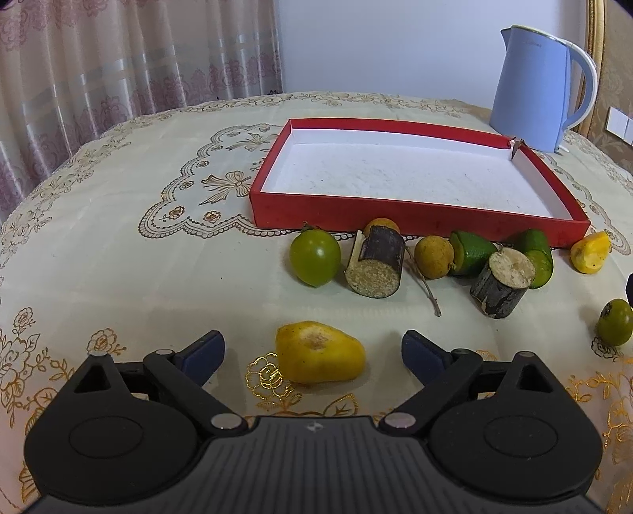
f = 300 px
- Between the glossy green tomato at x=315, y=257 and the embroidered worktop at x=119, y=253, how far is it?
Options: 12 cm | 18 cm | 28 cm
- 18 cm
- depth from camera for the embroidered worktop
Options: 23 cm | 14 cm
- 23 cm
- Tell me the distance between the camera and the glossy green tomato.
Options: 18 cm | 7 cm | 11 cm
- 18 cm
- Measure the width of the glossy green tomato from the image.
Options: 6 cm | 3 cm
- 3 cm
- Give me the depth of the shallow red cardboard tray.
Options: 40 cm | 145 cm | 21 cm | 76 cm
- 21 cm
